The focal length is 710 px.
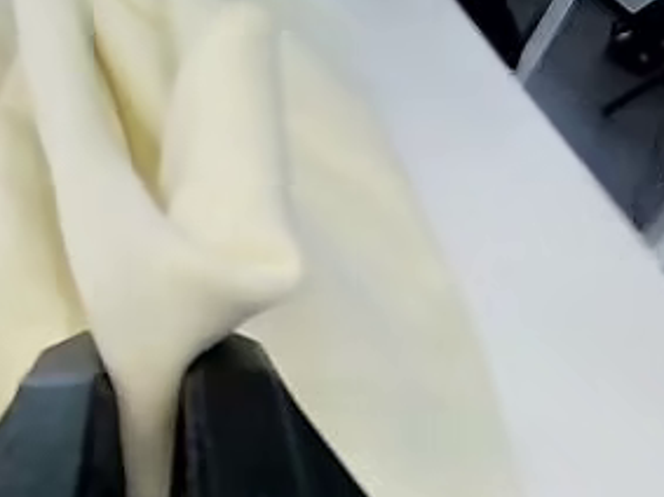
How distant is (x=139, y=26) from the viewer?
128mm

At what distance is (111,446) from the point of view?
0.07m

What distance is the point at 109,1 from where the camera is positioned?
0.424 feet

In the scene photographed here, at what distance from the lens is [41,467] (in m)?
0.06

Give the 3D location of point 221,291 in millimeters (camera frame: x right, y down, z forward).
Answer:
(-12, 5, 78)

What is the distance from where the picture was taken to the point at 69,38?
12.5 centimetres

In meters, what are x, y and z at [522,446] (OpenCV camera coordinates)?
(0.047, 0.050, 0.184)

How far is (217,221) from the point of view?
87 millimetres

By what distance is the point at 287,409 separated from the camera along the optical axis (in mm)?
69

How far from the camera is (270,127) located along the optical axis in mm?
97

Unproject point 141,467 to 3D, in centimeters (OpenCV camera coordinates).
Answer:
(-2.0, 2.3, 7.1)

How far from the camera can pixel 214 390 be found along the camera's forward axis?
0.07 m
